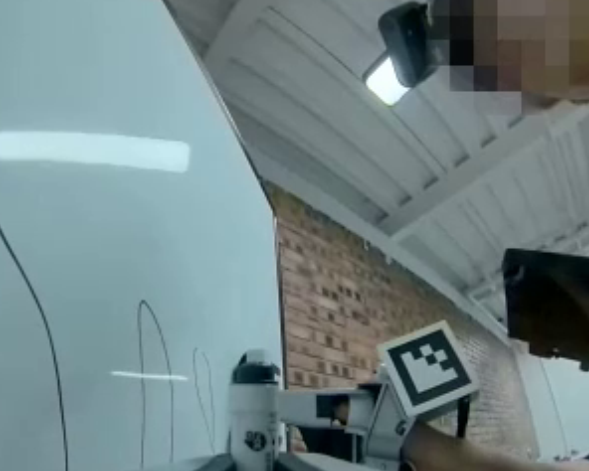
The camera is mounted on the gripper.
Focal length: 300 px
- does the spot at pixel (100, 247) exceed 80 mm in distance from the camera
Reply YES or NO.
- YES.
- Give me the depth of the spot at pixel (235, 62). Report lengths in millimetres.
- It's about 1557 mm away.
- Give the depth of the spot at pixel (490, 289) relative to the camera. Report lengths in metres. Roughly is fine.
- Roughly 3.04 m.
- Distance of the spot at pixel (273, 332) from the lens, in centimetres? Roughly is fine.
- It's roughly 46 cm from the lens.
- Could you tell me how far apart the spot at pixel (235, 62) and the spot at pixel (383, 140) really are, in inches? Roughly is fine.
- Around 40 in, point to point.
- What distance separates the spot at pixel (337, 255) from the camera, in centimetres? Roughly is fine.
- Approximately 171 cm.
